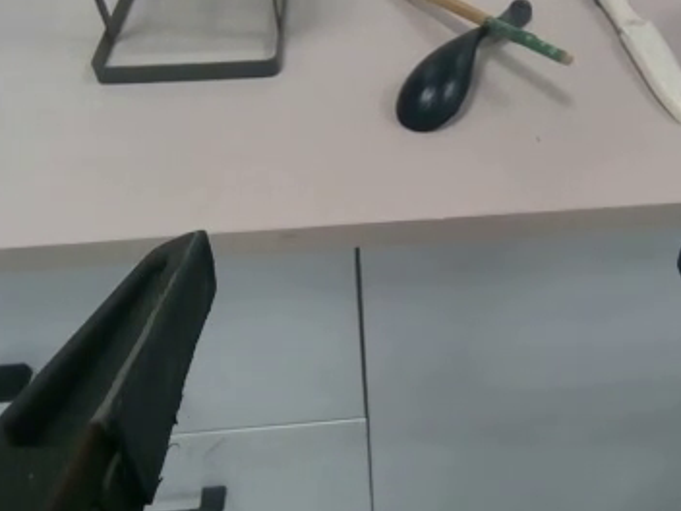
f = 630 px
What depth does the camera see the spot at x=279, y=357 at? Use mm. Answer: 421 mm.
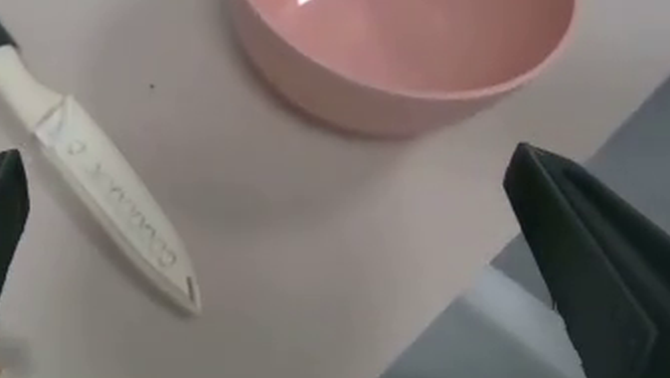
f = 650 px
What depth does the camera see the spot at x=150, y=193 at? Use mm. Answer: 267 mm.
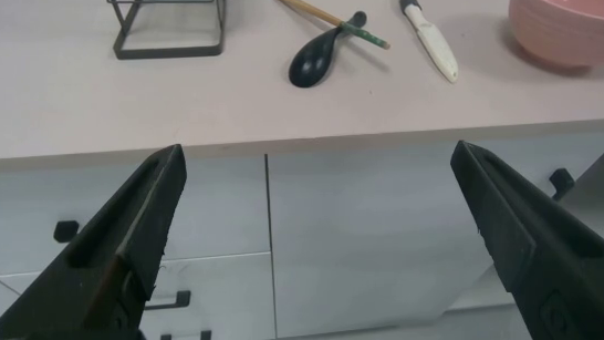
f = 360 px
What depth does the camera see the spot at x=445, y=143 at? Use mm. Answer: 363 mm.
